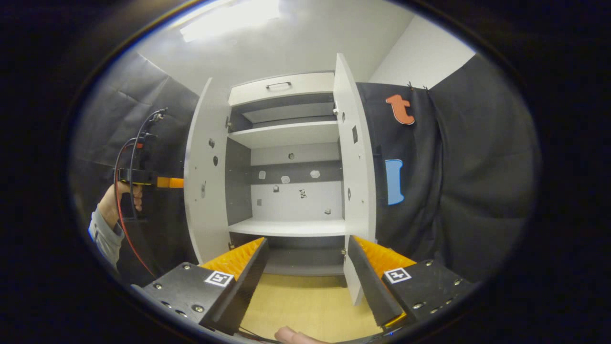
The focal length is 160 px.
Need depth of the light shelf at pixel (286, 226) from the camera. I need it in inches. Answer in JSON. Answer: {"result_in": 25.4}
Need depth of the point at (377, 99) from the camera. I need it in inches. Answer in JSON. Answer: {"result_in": 33.4}
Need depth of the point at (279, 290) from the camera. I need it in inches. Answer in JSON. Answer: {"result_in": 19.1}
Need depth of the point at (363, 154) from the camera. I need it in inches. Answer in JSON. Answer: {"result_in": 10.9}
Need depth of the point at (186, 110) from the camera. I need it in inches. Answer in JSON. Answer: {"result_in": 33.4}
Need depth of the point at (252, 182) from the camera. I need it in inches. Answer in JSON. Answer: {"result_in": 33.0}
